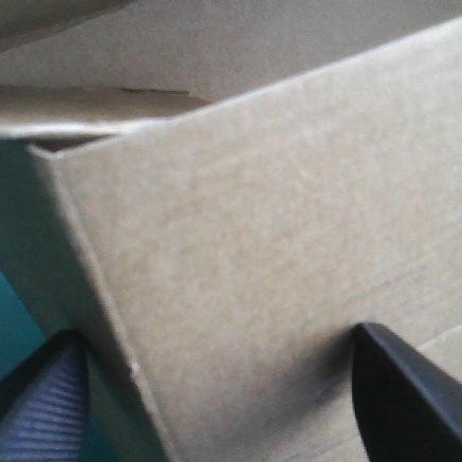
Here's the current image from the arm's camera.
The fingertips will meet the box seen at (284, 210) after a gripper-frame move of one centimetre to the right, four centimetres up and one centimetre back.
